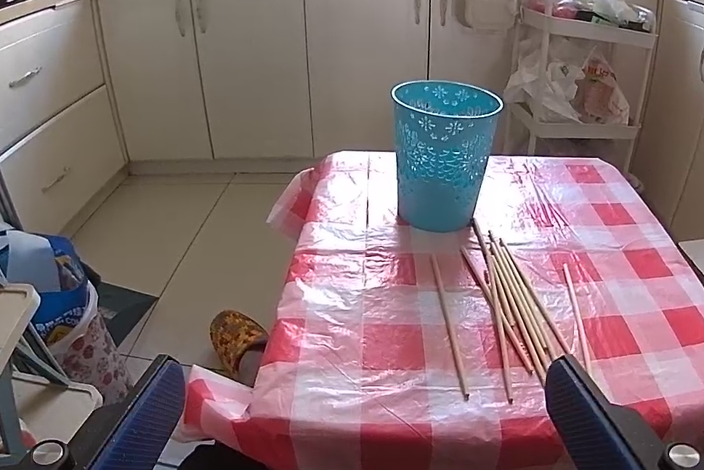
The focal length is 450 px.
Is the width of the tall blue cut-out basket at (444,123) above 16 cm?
no
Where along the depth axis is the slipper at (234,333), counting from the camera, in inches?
It's roughly 33.0 in from the lens.
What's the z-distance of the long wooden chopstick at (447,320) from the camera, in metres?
0.422 m, roughly.
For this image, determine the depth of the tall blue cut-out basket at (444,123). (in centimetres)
Somewhere near 45.3 cm.
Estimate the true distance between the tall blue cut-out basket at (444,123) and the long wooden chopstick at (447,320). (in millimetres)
Close to 201 mm.
